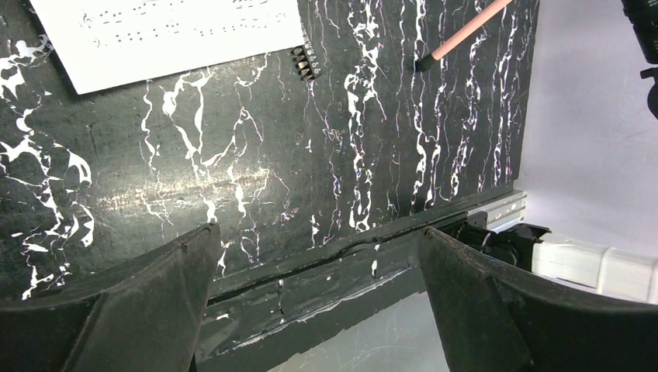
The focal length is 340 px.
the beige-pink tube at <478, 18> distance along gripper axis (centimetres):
35
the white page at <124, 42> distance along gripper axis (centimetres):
15
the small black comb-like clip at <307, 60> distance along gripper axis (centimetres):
26
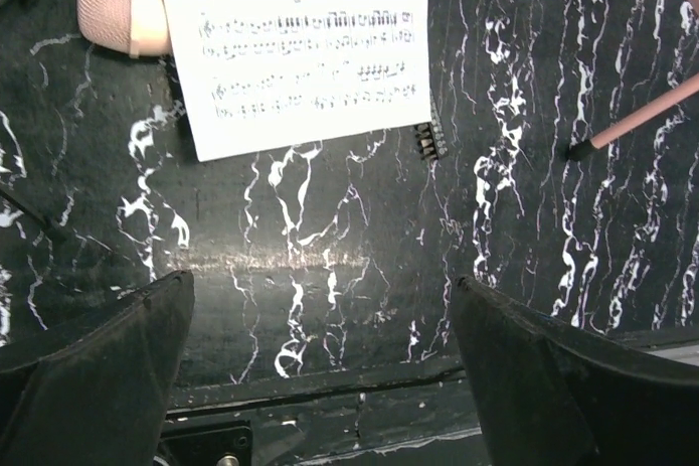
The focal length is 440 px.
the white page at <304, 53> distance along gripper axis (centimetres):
22
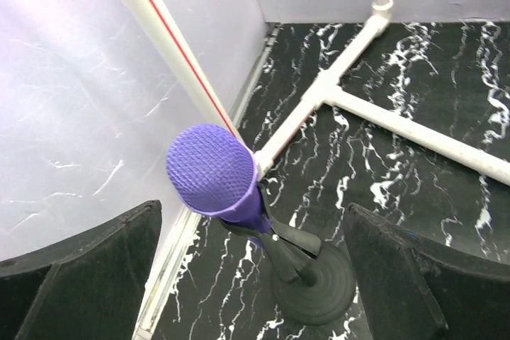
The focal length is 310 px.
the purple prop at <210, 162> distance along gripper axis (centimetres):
2
